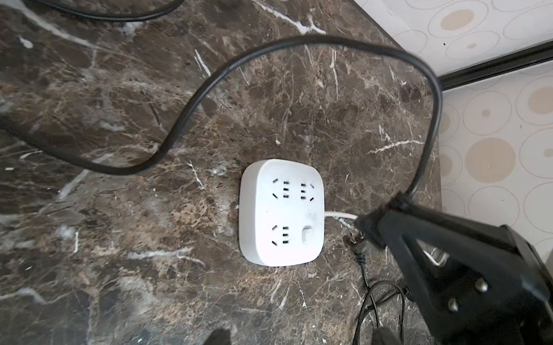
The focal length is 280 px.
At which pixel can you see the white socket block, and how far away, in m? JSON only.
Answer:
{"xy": [280, 212], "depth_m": 0.274}

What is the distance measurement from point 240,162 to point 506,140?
68.6 centimetres

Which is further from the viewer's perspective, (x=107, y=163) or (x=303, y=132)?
(x=303, y=132)

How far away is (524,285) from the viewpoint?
0.138 m

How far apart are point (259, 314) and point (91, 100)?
0.222 m

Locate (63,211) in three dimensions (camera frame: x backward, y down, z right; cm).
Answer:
(-19.1, 2.4, -13.4)

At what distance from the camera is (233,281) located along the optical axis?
265 mm

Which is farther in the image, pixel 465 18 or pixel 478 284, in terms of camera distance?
pixel 465 18

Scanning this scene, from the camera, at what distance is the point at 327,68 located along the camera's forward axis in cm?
39.6

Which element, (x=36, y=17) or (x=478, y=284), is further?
(x=36, y=17)

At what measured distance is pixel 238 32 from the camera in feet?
0.984

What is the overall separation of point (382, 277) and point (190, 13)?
1.399 ft

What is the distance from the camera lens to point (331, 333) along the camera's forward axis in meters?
0.348

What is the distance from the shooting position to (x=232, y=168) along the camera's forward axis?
278 mm

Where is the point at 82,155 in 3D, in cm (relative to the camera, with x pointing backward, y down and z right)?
(-20.2, -1.0, -12.9)

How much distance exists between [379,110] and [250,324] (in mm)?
382

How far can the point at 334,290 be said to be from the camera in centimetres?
36.1

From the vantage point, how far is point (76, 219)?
19.5cm

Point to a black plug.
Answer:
(359, 248)
